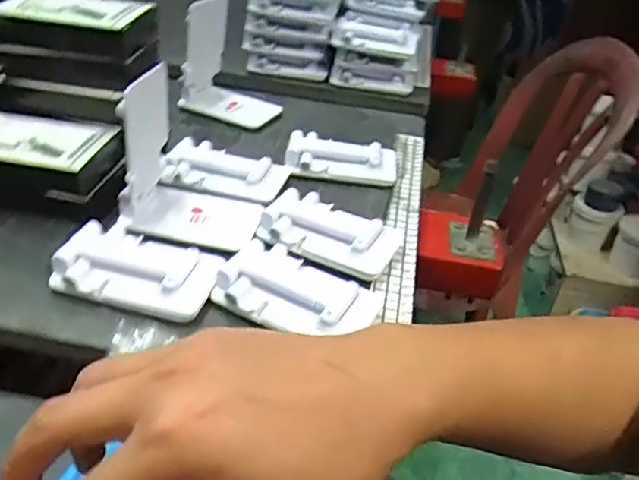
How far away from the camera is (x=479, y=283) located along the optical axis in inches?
20.52

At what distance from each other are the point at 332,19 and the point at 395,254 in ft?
1.497

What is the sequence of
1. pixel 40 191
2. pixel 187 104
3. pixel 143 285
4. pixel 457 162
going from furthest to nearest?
pixel 457 162, pixel 187 104, pixel 40 191, pixel 143 285

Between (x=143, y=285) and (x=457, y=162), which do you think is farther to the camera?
(x=457, y=162)

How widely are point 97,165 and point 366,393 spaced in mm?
329

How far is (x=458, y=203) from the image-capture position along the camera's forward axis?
139.2 centimetres

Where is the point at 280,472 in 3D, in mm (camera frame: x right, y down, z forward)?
(-14, 84, 206)

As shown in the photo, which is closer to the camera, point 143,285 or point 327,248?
point 143,285

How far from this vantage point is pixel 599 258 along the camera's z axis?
59.88 inches

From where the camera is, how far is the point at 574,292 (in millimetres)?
1464

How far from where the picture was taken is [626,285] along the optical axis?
1.505 meters

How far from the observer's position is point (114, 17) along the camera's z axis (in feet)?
1.514

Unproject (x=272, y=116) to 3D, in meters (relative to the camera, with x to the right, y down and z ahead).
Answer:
(-0.055, -0.143, 0.663)

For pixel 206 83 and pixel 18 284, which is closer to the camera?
pixel 18 284

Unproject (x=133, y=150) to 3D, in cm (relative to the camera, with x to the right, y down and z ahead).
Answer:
(-13.9, -6.7, 42.8)

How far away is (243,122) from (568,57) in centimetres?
72.9

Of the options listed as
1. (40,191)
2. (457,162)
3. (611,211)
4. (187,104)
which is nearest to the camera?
(40,191)

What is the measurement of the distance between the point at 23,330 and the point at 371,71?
0.564 m

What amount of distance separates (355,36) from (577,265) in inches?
39.58

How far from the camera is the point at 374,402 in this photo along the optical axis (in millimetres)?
229

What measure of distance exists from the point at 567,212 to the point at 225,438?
5.354 feet

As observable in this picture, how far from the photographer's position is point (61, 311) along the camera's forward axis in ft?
1.258

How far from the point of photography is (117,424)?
21.7cm
